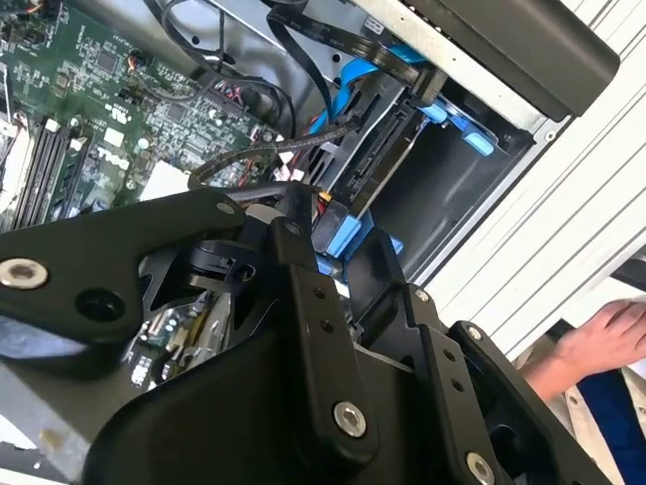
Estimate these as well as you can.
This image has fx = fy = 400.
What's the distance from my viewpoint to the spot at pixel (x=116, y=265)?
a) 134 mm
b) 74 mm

b)

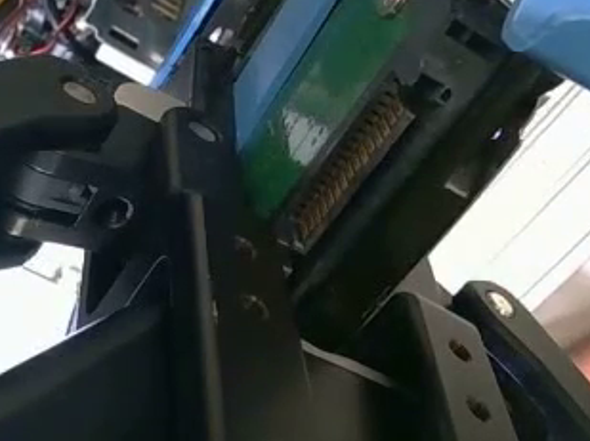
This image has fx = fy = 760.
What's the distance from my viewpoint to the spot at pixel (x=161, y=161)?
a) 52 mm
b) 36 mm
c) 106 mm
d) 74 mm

c)

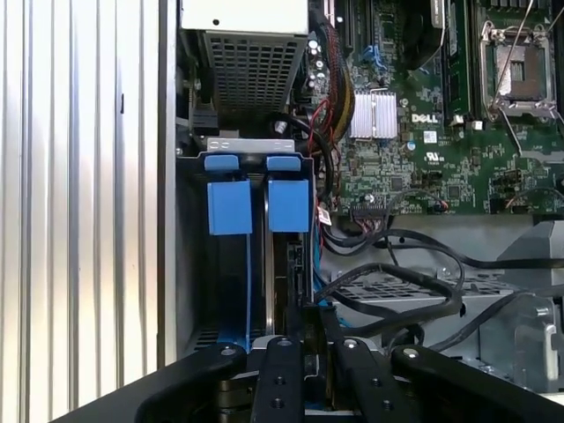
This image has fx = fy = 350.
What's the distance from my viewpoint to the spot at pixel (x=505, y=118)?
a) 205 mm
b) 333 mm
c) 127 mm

b)

